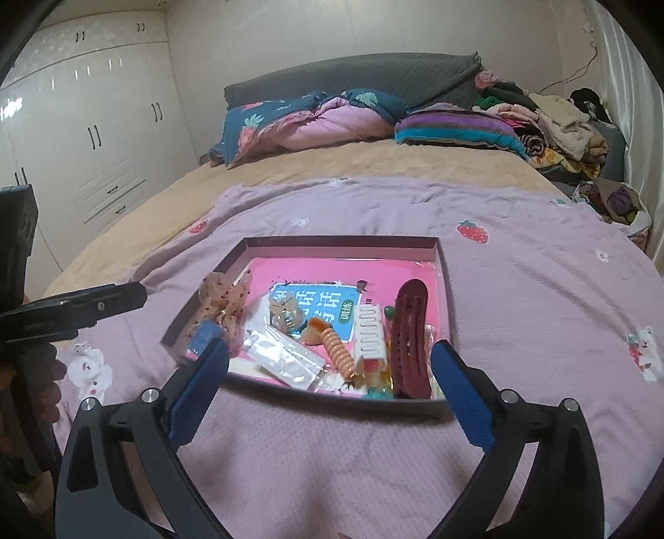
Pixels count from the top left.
[INFO] farther from viewpoint the pink tulle bow at (224, 301) vs the tan sheet at (291, 166): The tan sheet.
[INFO] the white comb at (368, 332) depth value: 217 millimeters.
[INFO] more remote of the spot at (399, 110) and the spot at (481, 225): The spot at (399, 110).
[INFO] the spot at (256, 382)-the shallow box tray at (340, 241) closer to camera: The spot at (256, 382).
[INFO] the spot at (381, 81) camera distance: 1482 millimeters.
[INFO] how much farther the spot at (356, 64) is than the spot at (196, 455): 1288 millimeters.
[INFO] the spot at (172, 349) z-depth: 229 millimeters.
